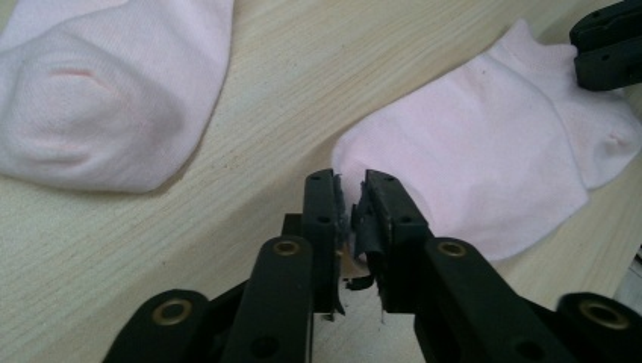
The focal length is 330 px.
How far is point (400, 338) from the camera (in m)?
0.116
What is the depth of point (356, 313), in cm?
11.5
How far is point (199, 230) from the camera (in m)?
0.110
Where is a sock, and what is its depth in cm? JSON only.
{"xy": [471, 139], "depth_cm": 13.3}
